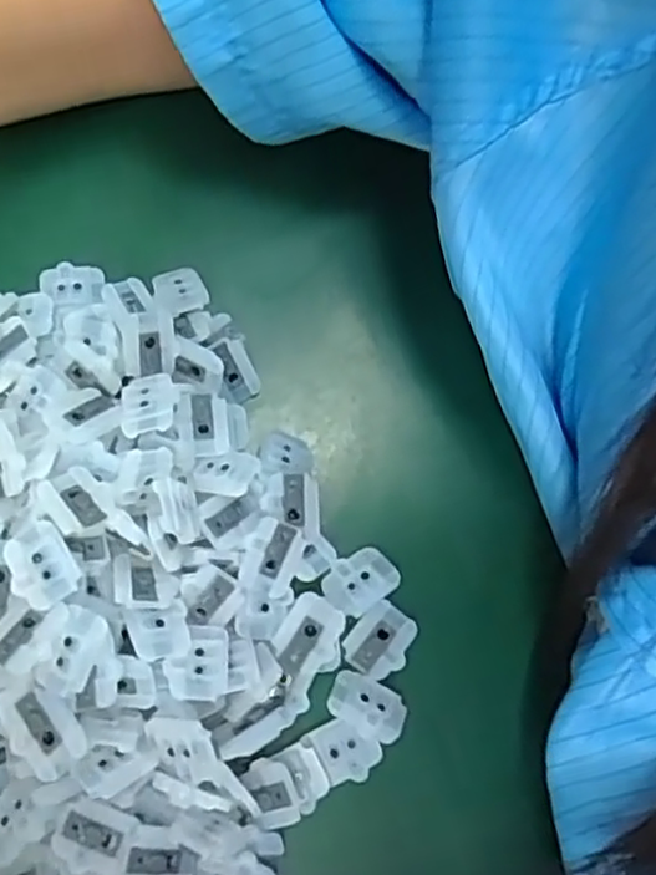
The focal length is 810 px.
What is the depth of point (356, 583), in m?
0.243
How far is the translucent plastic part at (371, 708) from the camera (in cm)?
23.2
